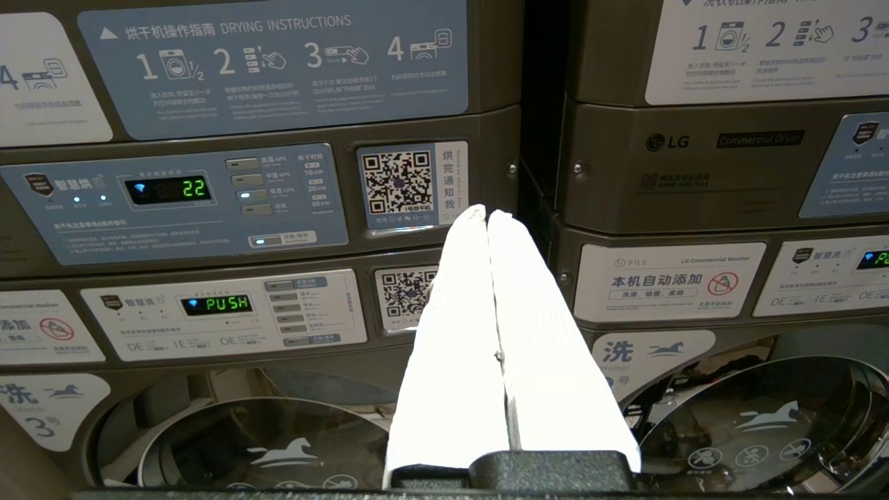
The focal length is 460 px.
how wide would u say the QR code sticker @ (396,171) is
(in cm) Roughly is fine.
6 centimetres.
